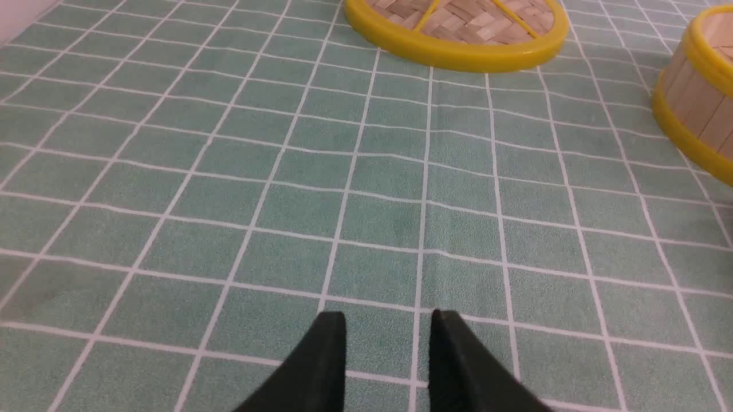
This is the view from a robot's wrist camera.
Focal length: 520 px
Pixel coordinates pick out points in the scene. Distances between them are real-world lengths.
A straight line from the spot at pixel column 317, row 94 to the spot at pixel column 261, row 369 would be 0.229 metres long.
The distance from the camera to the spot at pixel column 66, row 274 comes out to 0.251 metres.
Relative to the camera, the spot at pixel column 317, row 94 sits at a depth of 0.391 metres.
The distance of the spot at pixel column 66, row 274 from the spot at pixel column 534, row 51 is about 0.390 metres.
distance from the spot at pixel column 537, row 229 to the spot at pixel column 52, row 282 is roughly 0.259 metres
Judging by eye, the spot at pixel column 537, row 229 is 0.310 metres from the camera.
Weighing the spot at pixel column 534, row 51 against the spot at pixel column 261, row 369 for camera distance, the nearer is the spot at pixel column 261, row 369.
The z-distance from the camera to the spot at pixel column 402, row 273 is 0.273 metres.
